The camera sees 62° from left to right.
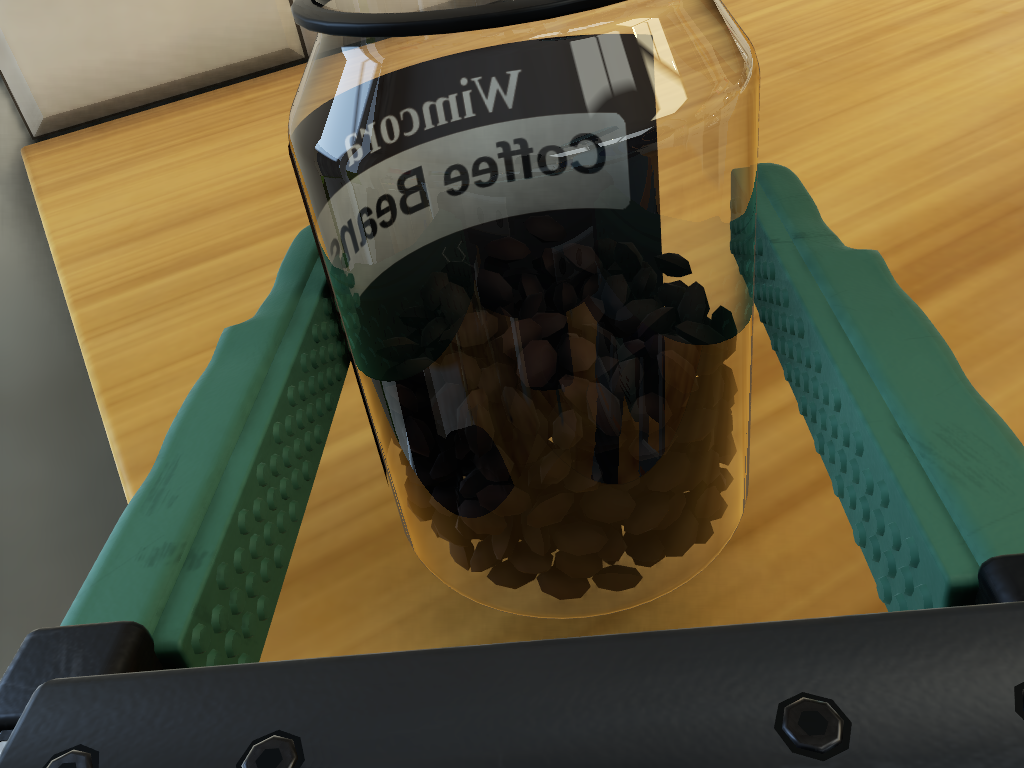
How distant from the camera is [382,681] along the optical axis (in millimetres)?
63

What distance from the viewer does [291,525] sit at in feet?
0.379

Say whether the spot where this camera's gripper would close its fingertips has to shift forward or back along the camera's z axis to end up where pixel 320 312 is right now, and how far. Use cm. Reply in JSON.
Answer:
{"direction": "back", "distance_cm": 2.7}

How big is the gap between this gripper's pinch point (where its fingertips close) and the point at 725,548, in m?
0.091

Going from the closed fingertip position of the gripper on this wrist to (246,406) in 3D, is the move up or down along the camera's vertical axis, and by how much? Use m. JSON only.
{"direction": "down", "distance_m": 0.033}

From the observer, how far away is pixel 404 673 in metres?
0.063

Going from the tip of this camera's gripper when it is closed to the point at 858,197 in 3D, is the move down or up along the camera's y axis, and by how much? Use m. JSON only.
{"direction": "up", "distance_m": 0.045}

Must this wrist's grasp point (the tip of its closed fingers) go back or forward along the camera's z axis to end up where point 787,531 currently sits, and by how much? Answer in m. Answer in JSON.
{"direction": "forward", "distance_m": 0.040}

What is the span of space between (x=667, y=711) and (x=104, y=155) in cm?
56.0

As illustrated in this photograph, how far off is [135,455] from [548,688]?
242 millimetres

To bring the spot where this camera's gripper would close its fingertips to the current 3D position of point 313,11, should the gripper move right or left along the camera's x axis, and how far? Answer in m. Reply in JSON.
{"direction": "left", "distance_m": 0.032}

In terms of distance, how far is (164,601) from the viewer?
3.44 inches

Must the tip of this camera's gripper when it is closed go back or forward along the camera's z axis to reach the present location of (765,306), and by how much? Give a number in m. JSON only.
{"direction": "back", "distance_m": 0.026}

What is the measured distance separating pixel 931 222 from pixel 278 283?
0.260 meters

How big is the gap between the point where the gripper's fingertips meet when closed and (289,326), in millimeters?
57

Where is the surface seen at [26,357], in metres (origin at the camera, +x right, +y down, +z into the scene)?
(-0.367, -0.020, 0.640)

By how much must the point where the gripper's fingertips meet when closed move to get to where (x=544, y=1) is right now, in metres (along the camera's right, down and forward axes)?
(-0.002, -0.014, -0.068)

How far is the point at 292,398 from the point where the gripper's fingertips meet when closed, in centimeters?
6.7

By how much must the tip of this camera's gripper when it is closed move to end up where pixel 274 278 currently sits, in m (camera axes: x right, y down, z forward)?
(-0.105, -0.015, 0.189)

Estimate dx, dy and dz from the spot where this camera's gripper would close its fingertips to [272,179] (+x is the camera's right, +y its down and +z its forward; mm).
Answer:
(-133, -79, 283)
